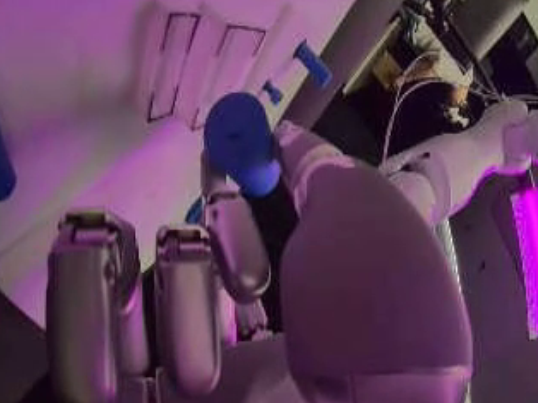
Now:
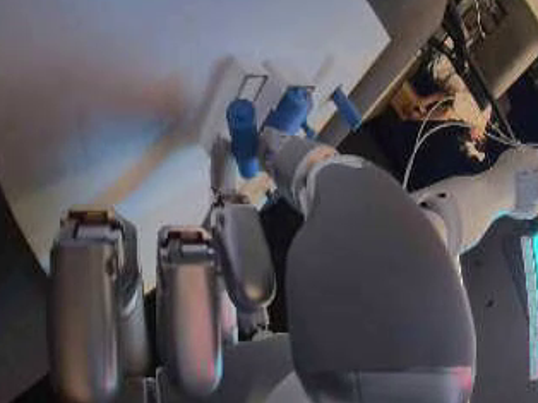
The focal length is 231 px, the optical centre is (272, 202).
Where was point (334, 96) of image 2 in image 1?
[300, 52]
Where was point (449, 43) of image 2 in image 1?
[428, 6]
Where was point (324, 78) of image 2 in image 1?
[283, 25]
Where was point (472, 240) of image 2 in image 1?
[460, 203]
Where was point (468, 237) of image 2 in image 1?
[456, 200]
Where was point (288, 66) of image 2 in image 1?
[235, 11]
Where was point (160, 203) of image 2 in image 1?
[109, 180]
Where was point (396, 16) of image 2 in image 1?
out of view
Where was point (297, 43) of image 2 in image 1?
out of view
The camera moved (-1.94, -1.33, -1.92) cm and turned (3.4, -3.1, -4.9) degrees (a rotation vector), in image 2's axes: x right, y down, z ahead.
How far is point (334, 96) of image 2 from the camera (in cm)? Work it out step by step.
In image 1: (300, 52)
Lens distortion: too large to triangulate
Depth by eye ~ 24.3 cm
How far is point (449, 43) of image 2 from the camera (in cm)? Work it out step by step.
In image 1: (428, 6)
Lens distortion: too large to triangulate
Depth by eye ~ 56.1 cm
